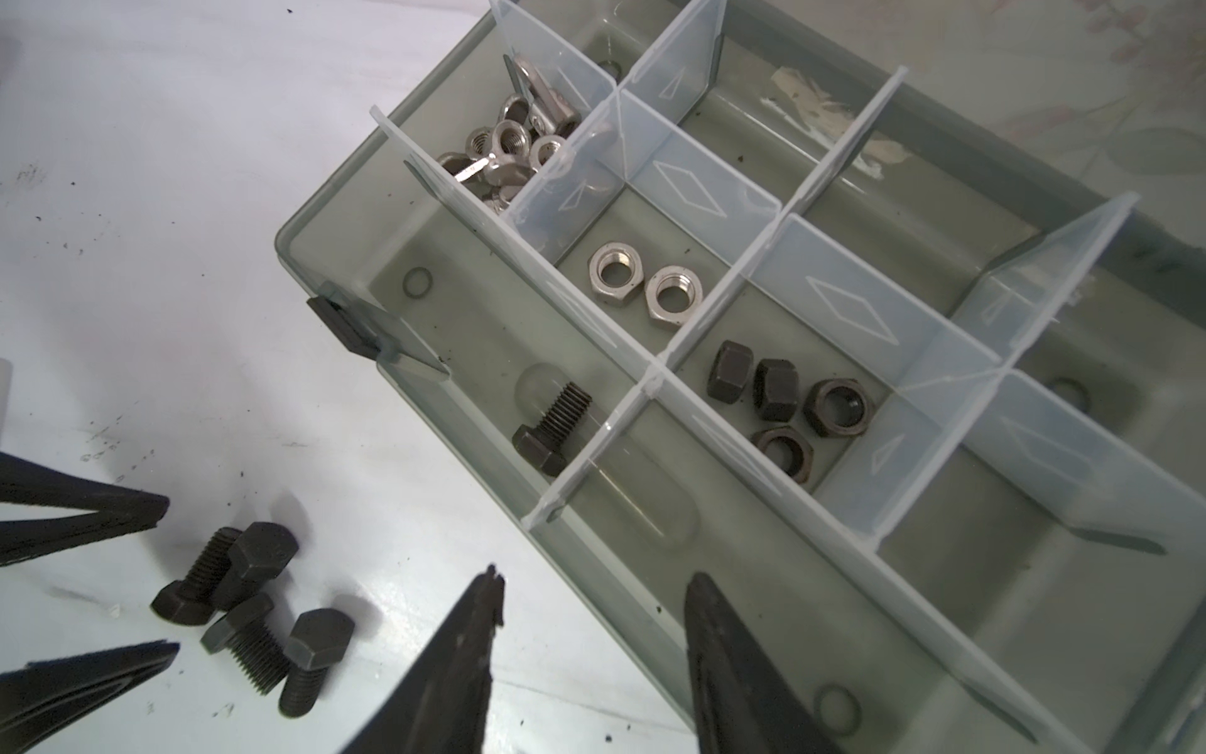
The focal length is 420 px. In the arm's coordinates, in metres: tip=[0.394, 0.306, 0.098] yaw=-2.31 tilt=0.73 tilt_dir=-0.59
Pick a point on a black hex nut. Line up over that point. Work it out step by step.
Black hex nut: pixel (776, 381)
Going straight down, the gripper lands at: (609, 539)
Gap right in the image ≈ 0.064 m
Gap up in the image ≈ 0.056 m
Image right, in the arm's axes = (cos(yaw), sin(yaw)) = (cos(-2.31), sin(-2.31)) = (-0.674, -0.739)
Image up, in the arm's axes = (-sin(yaw), cos(yaw)) = (0.739, -0.674)
Move = gap right * image right + gap up * image up = 0.064 * (-0.674, -0.739) + 0.056 * (0.739, -0.674) = (-0.002, -0.085) m
New position = tip + move = (0.394, 0.306) + (-0.002, -0.085) = (0.392, 0.221) m
Distance to move = sqrt((-0.002)^2 + (-0.085)^2) = 0.085 m
Lined up before moving (within 0.02 m)? 0.085 >= 0.02, so no
